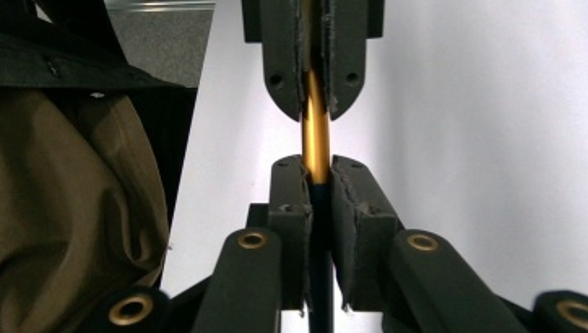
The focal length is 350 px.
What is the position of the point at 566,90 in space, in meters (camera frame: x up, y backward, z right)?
(0.045, -0.210, 0.159)

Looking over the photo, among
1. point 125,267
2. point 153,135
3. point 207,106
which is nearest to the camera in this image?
point 207,106

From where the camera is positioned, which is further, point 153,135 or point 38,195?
point 153,135

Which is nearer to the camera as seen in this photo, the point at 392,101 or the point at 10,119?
the point at 392,101

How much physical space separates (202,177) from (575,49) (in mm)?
242

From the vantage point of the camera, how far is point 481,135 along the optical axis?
0.204m

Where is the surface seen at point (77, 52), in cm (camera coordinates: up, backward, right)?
(11.3, -33.7, -21.5)

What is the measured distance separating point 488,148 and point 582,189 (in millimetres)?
48

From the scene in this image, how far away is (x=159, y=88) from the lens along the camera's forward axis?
36.4 centimetres

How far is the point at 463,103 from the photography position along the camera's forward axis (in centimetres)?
21.3

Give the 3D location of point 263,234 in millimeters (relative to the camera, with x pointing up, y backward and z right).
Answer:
(-13, -69, -6)

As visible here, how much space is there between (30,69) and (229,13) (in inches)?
7.24

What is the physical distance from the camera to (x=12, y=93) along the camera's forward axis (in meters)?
0.284

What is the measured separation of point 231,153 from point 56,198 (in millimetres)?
163

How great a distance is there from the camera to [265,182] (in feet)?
0.670

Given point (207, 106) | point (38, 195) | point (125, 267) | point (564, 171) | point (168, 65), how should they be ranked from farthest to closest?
point (168, 65) → point (125, 267) → point (38, 195) → point (207, 106) → point (564, 171)

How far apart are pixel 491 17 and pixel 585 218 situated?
13.8 centimetres

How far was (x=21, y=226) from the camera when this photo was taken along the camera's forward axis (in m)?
0.245

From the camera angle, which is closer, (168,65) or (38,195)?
(38,195)

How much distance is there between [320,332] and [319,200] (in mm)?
34

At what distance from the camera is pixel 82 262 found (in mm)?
265

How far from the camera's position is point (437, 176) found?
0.197 m

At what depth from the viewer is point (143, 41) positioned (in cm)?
106.4
